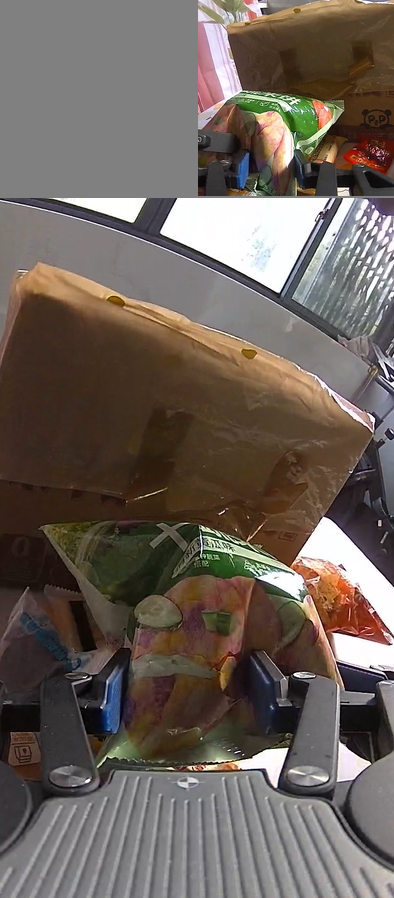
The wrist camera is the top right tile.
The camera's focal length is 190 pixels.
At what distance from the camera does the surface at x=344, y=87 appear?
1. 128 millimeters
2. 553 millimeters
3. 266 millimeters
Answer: 3. 266 millimeters
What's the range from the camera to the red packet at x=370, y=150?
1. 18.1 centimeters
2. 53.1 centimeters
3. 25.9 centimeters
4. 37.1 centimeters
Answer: 3. 25.9 centimeters
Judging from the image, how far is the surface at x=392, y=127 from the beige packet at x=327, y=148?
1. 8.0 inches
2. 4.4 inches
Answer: 2. 4.4 inches
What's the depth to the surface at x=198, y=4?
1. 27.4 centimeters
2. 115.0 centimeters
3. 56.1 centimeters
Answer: 3. 56.1 centimeters
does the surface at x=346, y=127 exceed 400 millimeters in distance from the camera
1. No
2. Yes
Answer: 1. No
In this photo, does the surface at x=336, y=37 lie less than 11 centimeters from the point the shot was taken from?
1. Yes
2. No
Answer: 2. No
